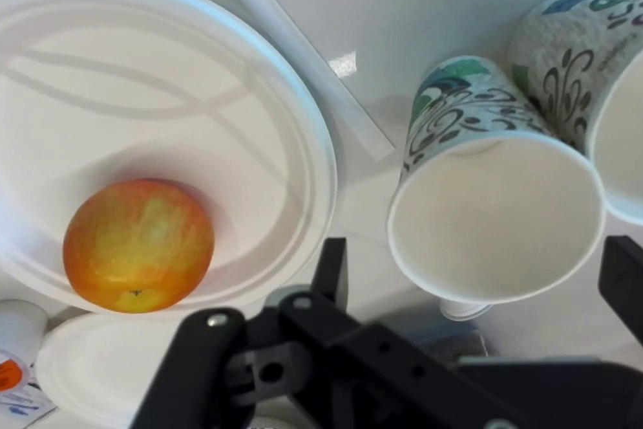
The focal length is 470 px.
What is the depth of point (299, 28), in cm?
24.8
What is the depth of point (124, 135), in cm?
27.0
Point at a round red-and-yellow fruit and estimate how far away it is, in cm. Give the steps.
Pixel: (137, 245)
Edge pixels: (138, 179), (138, 313)
Span in the image = 313 - 179 = 134 px
Real span ≈ 7.8 cm
Depth = focal length * real span / span in the image = 470 * 7.8 / 134 = 27.4 cm
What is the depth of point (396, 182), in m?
0.307
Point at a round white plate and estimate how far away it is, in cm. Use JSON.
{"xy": [242, 106], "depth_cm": 26.7}
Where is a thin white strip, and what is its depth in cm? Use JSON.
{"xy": [302, 54], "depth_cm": 25.6}
